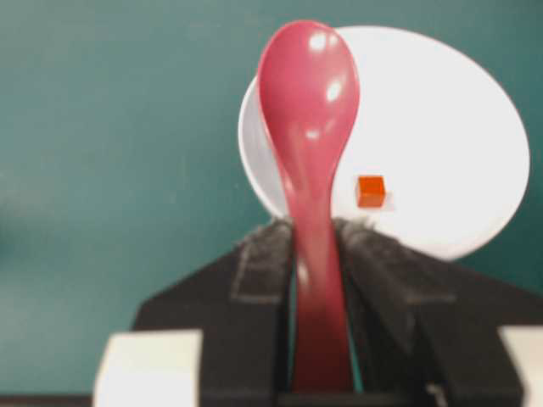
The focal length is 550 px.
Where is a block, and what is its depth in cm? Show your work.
Pixel: (370, 192)
Edges: (371, 176), (371, 208)
Span in the image = 208 - 176 = 32 px
True span ≈ 1.9 cm
Distance from the camera = focal length · true span / span in the image = 550 · 1.9 / 32 = 32.7 cm
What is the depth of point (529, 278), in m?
0.33
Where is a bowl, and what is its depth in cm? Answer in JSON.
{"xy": [442, 126], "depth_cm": 34.1}
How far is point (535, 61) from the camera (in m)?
0.42
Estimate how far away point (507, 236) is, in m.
0.34
